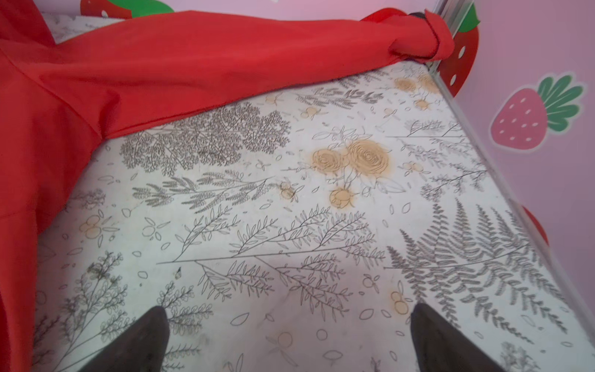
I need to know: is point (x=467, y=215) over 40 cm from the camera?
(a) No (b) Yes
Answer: (a) No
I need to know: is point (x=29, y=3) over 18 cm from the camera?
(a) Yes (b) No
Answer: (a) Yes
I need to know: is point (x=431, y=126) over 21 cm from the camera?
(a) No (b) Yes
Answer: (b) Yes
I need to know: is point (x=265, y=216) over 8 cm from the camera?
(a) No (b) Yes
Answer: (b) Yes
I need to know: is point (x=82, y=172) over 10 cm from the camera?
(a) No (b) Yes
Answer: (b) Yes
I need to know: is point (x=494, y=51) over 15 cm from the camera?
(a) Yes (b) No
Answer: (a) Yes
